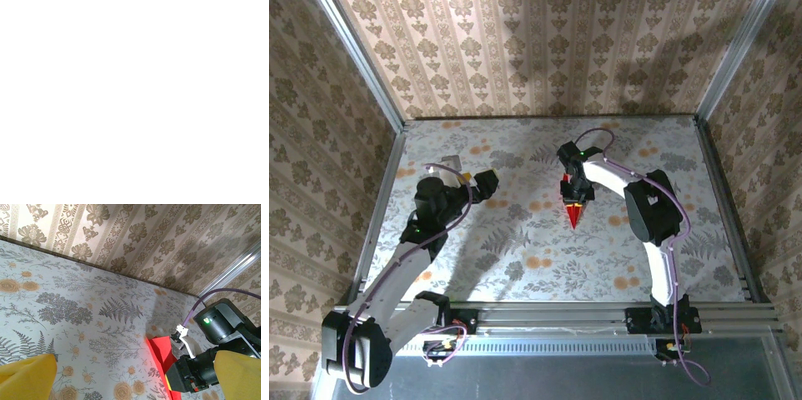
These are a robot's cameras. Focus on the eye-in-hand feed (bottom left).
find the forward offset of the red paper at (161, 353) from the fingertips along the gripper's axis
9.5 inches
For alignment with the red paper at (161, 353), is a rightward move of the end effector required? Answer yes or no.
Yes
